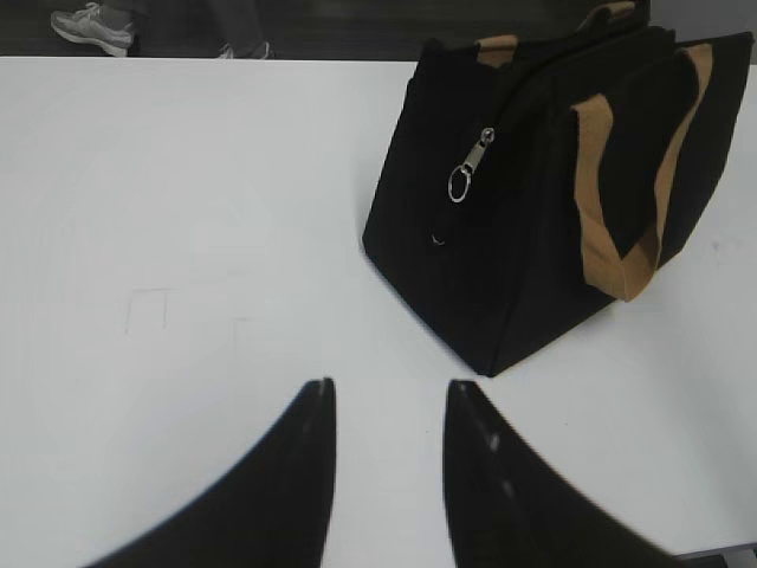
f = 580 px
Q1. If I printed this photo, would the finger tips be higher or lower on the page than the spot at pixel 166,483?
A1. higher

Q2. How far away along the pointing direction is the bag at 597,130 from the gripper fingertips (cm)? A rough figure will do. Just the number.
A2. 19

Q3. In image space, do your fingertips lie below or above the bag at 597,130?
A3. below

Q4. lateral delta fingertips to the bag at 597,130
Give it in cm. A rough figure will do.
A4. right: 10

